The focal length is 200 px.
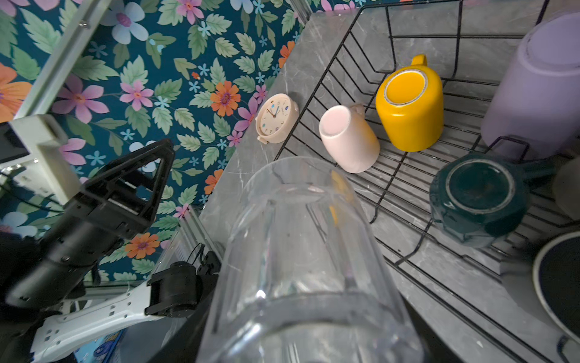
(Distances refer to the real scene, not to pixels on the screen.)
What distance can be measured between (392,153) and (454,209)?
0.651 feet

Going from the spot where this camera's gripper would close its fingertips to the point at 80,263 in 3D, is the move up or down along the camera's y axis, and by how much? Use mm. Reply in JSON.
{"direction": "down", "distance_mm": 40}

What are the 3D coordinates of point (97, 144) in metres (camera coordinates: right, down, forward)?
(-0.502, -0.070, 0.493)

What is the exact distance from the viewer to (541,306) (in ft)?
0.51

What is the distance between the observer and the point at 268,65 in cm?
70.5

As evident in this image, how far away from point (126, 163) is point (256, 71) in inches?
22.00

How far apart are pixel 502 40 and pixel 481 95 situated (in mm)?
99

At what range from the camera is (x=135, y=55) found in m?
0.48

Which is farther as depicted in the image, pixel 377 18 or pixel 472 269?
pixel 377 18

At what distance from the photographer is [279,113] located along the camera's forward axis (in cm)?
54.4

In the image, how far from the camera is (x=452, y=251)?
0.28m

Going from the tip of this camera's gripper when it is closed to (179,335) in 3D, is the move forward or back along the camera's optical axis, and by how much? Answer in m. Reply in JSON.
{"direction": "back", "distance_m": 0.028}

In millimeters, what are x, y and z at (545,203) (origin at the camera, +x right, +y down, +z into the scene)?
(296, 33, 249)

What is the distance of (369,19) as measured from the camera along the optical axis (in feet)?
1.69

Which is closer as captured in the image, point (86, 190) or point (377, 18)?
point (86, 190)

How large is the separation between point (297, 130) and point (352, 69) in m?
0.19

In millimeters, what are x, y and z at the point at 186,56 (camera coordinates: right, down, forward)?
(-317, -298, 545)

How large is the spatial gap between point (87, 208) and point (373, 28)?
2.004ft

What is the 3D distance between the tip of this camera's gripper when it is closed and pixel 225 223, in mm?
528

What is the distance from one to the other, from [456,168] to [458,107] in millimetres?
204

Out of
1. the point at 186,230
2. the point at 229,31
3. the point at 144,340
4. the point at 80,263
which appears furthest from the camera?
the point at 186,230

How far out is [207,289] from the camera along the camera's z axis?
1.406ft

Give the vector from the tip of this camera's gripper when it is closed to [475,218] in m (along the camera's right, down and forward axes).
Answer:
(0.149, -0.015, 0.081)

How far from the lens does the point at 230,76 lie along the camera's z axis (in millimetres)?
639

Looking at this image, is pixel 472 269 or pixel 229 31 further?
pixel 229 31

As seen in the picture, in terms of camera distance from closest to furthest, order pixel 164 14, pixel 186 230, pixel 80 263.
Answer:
pixel 80 263
pixel 164 14
pixel 186 230

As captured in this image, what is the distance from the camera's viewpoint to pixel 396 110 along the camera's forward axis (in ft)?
0.86
